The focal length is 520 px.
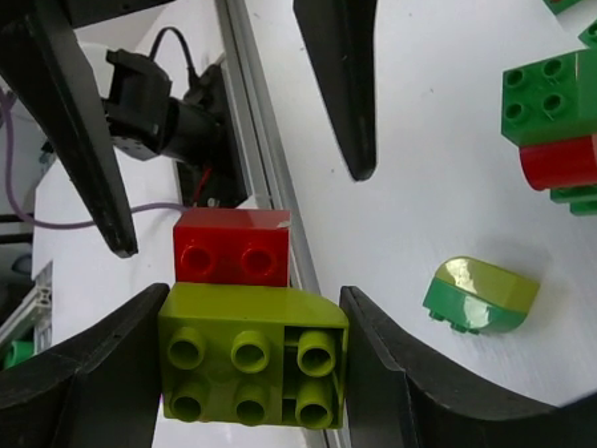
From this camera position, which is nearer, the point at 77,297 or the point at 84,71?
the point at 84,71

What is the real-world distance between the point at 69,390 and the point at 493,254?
11.72 inches

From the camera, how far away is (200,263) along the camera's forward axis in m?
0.142

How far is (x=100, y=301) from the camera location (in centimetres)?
71.6

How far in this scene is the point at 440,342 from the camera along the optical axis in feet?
1.120

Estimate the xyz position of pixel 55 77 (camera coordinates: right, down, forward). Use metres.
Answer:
(-0.057, -0.034, 0.119)

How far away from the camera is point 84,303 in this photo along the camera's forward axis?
29.80 inches

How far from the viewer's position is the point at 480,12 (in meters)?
0.377

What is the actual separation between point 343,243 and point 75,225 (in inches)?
22.44

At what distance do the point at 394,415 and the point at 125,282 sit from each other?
65.3cm

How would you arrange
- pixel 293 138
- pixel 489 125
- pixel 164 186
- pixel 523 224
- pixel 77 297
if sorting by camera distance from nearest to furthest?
1. pixel 523 224
2. pixel 489 125
3. pixel 293 138
4. pixel 164 186
5. pixel 77 297

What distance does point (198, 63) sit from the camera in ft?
2.134

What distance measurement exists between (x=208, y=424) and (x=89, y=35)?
0.590 meters

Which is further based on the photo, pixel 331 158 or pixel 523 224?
pixel 331 158

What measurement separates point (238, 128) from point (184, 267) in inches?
16.47

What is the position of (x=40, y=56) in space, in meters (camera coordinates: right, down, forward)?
(-0.059, -0.038, 0.116)

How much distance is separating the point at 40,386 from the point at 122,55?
0.445 meters

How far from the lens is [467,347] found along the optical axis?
328mm

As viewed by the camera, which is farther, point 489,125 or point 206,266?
point 489,125

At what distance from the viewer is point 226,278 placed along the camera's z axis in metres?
0.143

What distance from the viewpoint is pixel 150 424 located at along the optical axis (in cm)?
11.5

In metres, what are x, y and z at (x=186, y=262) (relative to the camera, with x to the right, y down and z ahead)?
(-0.031, 0.011, 0.141)

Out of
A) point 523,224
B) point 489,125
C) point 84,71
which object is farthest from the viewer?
point 489,125
